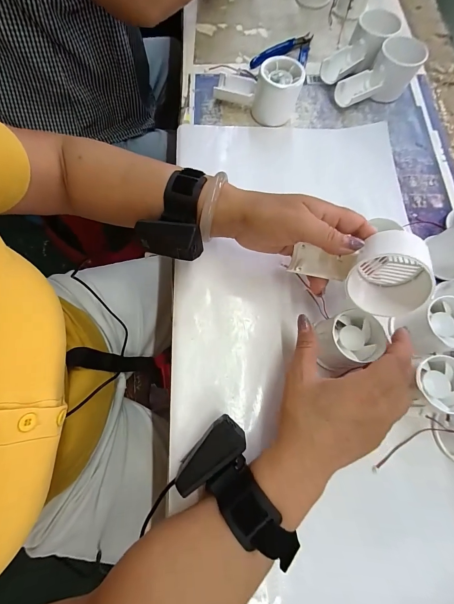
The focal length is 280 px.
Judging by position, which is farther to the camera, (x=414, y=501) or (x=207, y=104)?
(x=207, y=104)

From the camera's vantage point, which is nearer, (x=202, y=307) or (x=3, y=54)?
(x=202, y=307)

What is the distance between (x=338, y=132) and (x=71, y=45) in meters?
0.434

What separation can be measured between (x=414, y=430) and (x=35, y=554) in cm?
48.4

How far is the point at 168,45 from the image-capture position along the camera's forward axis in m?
0.780

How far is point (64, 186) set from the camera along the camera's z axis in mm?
290

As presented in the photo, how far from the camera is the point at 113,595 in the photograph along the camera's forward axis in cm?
20.5

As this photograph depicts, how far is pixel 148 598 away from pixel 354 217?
33.8cm

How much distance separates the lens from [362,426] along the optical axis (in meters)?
0.236

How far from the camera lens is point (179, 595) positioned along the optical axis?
192 millimetres

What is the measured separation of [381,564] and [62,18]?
2.465ft

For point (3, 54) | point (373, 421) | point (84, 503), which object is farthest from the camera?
point (3, 54)

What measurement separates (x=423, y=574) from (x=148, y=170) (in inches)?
17.62

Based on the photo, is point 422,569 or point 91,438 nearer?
point 422,569

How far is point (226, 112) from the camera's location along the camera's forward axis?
419mm

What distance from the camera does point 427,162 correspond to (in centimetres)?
42.7

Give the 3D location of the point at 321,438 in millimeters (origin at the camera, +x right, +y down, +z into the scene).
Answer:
(70, 105, 229)

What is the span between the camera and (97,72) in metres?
0.475

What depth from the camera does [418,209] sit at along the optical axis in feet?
1.314

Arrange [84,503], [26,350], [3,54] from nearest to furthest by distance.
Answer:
[26,350]
[84,503]
[3,54]

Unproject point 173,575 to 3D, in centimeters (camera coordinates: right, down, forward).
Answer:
(-4.0, 19.3, 19.8)

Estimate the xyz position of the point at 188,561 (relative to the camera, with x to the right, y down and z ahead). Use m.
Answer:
(-0.030, 0.187, 0.203)

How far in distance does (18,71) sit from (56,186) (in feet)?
1.061
